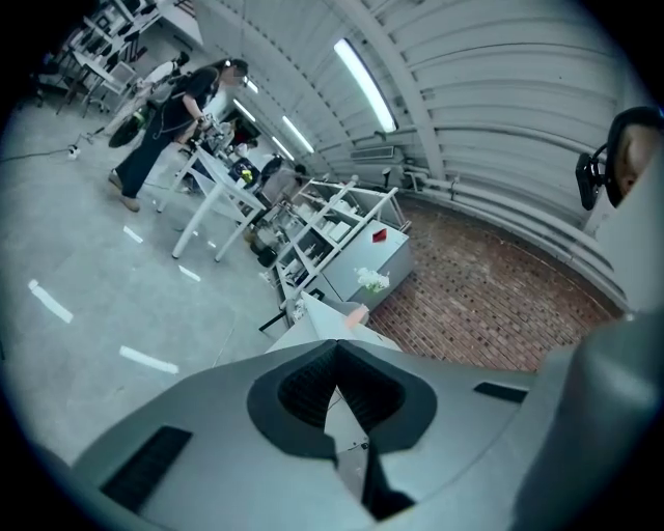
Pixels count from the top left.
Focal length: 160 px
I need the actual distance from pixel [236, 283] to pixel [321, 129], not the on-screen one. (in metres)
4.08 m.

Is the camera more than 4 m away from pixel [434, 198]?
No.

How much farther from the viewer is pixel [321, 129] than pixel [298, 242]? (in metres)
0.66 m.

How far is pixel [346, 150] from me, looking through this camera? (in metres)
3.40 m.

At what distance from the camera does pixel [418, 345] appear? (in metres)
1.39 m.

How far from the camera would you say pixel [343, 251] is? (in metres)
1.81 m.

How far from the camera would you say pixel [236, 283] is? (in metres)
1.54 m.

How far is pixel [418, 345] located from pixel [434, 198]? (in metres)
2.13 m.

